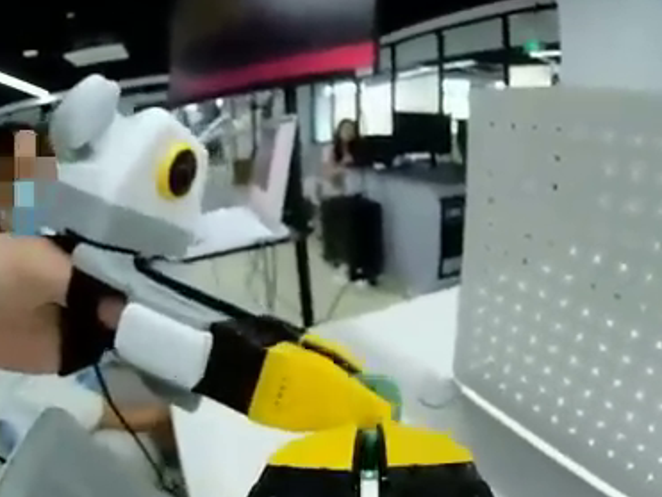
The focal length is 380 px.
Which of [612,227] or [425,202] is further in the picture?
[425,202]

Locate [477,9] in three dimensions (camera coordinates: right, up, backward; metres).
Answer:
(1.603, 2.760, -3.462)

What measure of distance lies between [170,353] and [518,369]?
1.181 feet

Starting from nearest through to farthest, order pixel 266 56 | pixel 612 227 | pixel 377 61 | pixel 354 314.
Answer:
pixel 612 227
pixel 377 61
pixel 266 56
pixel 354 314

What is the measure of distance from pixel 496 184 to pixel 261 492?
1.164ft

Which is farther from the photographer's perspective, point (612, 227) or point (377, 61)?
point (377, 61)

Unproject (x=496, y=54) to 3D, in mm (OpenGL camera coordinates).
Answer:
(1799, 2189, -3520)

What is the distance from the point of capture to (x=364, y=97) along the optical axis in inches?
222.15

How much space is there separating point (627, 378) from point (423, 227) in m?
2.323

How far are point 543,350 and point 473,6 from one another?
4481 mm

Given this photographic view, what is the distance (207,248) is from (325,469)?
2.372ft

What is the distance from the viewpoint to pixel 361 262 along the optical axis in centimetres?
280.8

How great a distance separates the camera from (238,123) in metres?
4.581

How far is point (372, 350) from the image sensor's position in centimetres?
56.9

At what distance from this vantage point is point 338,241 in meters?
2.909

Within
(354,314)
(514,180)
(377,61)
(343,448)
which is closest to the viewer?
(343,448)

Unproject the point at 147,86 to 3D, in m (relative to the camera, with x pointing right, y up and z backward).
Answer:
(-3.070, 2.625, -5.274)

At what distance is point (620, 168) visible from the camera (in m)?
0.224

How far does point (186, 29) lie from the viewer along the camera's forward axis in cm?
77.9

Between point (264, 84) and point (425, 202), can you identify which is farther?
point (425, 202)

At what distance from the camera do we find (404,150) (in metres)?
2.983

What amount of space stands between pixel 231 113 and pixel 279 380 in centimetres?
514.6

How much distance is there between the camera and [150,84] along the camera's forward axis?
5.296 meters
